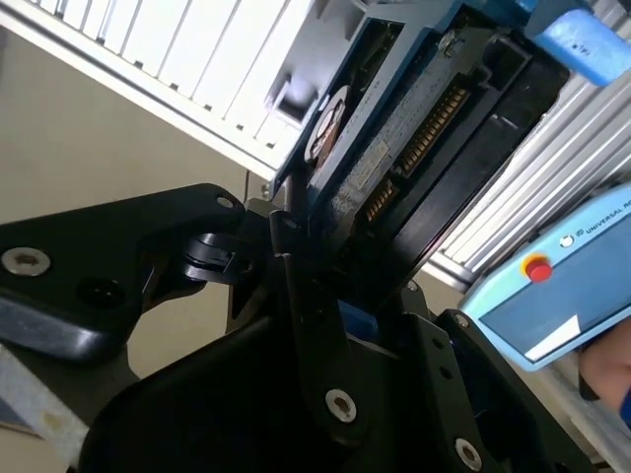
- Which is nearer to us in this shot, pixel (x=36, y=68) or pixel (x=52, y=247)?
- Pixel (x=52, y=247)
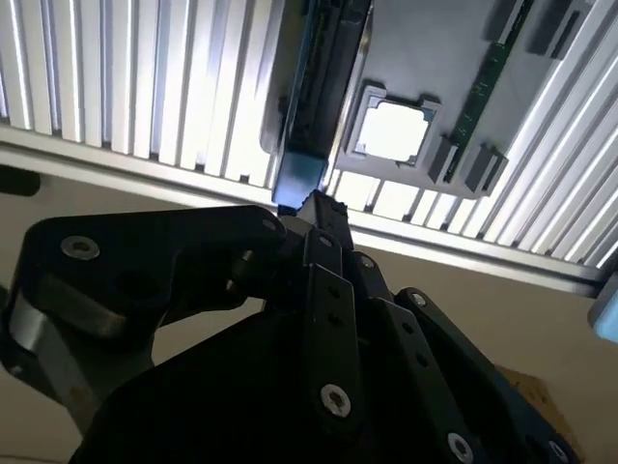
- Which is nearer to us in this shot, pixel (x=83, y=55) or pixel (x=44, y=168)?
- Pixel (x=83, y=55)
